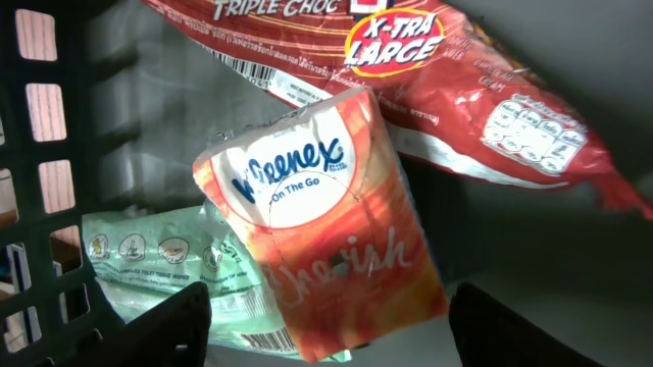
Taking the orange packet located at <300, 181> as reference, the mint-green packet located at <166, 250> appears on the left side in the photo.
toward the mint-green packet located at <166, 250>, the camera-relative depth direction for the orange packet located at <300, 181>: farther
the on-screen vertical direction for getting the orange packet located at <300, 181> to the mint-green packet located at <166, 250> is down
